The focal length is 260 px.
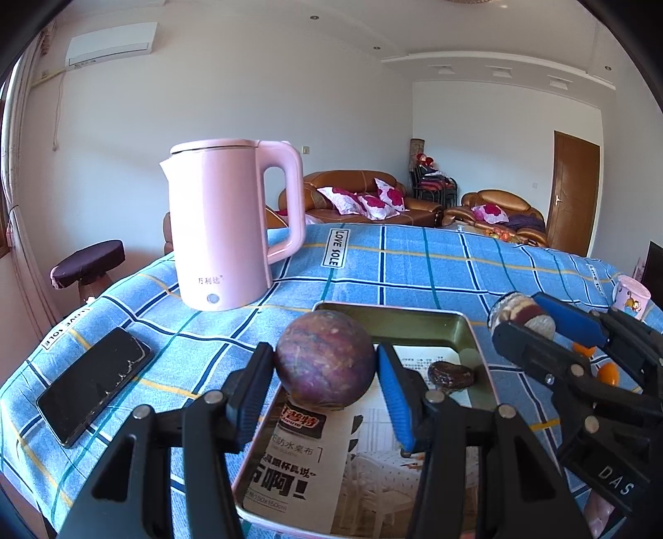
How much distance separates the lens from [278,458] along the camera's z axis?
13.6 cm

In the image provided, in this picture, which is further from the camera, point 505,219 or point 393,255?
point 505,219

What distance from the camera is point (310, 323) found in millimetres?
112

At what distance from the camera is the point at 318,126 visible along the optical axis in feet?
8.261

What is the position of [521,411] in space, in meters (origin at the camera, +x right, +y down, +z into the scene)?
(0.175, 0.114, 0.153)

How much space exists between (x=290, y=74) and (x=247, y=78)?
54.1 cm

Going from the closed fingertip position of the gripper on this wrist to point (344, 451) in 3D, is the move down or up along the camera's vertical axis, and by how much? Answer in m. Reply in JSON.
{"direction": "down", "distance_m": 0.082}

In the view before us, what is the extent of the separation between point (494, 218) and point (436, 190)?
1.060 m

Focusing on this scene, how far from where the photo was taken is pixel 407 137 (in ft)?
12.277

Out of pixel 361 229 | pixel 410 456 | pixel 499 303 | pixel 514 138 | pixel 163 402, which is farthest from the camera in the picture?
pixel 514 138

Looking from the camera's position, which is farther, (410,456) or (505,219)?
(505,219)

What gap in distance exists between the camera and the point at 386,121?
10.722 feet

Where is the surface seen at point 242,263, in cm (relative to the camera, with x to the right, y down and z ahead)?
(-10.4, -2.5, 31.0)

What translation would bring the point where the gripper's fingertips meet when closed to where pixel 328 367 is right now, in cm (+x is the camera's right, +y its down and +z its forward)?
(0.2, -0.1, -3.1)

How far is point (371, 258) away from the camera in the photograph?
1.316ft

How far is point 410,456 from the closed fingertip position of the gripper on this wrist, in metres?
0.106

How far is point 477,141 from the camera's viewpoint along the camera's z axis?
3.094 meters

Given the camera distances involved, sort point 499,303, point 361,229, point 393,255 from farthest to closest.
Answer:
point 361,229
point 393,255
point 499,303

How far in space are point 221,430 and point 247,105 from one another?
8.529 ft

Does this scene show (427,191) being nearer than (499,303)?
No

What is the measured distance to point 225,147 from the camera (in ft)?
0.798

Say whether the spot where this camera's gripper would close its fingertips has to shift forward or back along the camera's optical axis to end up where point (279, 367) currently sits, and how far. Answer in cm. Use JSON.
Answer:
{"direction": "back", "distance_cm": 2.4}

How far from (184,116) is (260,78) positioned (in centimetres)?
87.5

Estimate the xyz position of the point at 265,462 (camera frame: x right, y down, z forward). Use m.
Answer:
(-0.038, 0.114, 0.129)

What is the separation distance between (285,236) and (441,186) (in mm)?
3699

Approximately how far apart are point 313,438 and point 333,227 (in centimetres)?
37.0

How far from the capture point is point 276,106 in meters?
2.087
